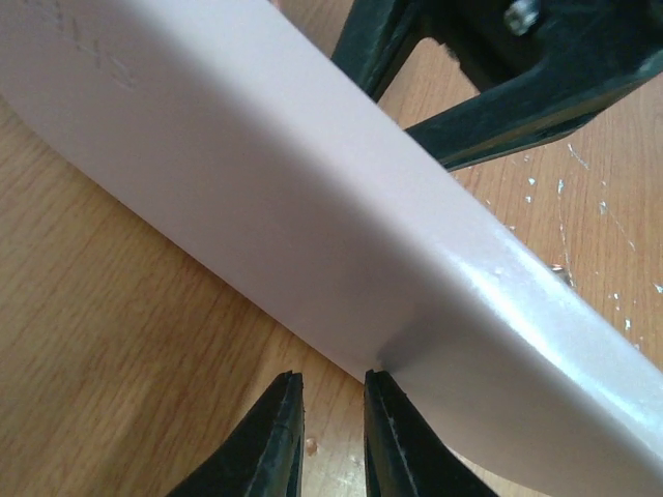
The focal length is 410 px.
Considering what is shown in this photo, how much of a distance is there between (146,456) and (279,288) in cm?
5.3

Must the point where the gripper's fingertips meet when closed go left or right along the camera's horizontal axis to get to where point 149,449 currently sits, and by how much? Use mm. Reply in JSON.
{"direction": "left", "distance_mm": 46}

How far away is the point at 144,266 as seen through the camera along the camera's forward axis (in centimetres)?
11.2

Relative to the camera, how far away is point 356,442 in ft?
0.41

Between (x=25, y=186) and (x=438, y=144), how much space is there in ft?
0.34

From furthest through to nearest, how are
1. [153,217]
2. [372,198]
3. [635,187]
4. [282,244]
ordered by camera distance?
[635,187] > [153,217] > [282,244] > [372,198]

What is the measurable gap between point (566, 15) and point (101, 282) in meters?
0.12

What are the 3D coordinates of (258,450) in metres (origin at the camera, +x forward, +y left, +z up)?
(0.060, 0.010, -0.030)

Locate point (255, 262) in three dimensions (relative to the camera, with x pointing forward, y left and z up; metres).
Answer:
(0.093, 0.017, -0.003)

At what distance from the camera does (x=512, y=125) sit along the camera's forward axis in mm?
81

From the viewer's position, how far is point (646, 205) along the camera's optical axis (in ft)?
0.86

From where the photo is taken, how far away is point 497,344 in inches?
2.54

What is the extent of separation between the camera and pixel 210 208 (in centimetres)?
8.3

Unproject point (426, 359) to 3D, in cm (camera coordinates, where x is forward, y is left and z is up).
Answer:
(8.2, -2.0, -2.2)

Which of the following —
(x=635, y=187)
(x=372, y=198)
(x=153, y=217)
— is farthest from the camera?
(x=635, y=187)

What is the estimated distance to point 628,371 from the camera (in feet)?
0.23

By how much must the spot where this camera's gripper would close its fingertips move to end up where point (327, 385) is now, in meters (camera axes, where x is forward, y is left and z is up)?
(0.031, 0.001, -0.007)

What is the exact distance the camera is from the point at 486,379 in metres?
0.07

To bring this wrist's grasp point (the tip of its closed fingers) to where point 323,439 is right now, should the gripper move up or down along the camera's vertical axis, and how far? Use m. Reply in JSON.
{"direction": "down", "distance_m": 0.022}

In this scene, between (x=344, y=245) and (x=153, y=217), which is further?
(x=153, y=217)

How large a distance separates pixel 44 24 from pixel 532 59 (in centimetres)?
8.7

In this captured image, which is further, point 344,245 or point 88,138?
point 88,138

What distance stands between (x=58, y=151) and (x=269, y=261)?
0.07m

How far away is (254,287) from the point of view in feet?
0.35

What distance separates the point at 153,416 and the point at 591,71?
122 millimetres

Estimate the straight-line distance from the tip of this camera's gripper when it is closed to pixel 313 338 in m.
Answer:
0.02

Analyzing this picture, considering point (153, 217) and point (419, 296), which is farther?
point (153, 217)
